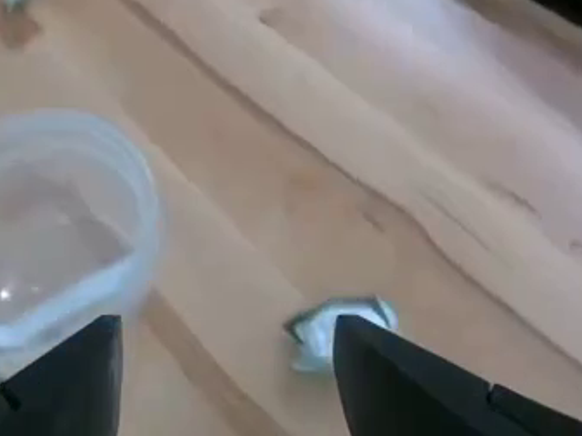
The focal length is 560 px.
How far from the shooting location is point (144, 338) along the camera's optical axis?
22.9cm

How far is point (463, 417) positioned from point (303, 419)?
0.16 m

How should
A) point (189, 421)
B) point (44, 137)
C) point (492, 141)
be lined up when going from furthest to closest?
1. point (492, 141)
2. point (44, 137)
3. point (189, 421)

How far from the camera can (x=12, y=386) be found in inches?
2.79

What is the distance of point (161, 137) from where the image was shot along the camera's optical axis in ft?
0.91

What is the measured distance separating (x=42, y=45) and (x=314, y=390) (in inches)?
9.39

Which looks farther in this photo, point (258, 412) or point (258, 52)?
point (258, 52)

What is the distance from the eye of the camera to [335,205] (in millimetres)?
259

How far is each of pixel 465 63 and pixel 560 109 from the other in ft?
0.15

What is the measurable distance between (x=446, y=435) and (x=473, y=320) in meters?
0.17

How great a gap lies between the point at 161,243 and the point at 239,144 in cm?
6.2

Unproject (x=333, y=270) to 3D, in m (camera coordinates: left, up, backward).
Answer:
(-0.017, -0.022, -0.244)

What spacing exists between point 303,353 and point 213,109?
129 mm

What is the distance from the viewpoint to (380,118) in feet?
0.92

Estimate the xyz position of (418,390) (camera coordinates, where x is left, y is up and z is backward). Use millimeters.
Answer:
(-16, -23, -77)

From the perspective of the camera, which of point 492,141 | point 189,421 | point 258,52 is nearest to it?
point 189,421

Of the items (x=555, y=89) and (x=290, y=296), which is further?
(x=555, y=89)

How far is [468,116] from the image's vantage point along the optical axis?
0.28 meters

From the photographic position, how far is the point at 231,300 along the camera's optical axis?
0.24 m

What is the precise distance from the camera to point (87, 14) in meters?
0.32

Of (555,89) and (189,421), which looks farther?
(555,89)

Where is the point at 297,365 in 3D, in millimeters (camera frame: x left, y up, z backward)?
(-2, -59, -225)

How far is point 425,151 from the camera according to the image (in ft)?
0.89
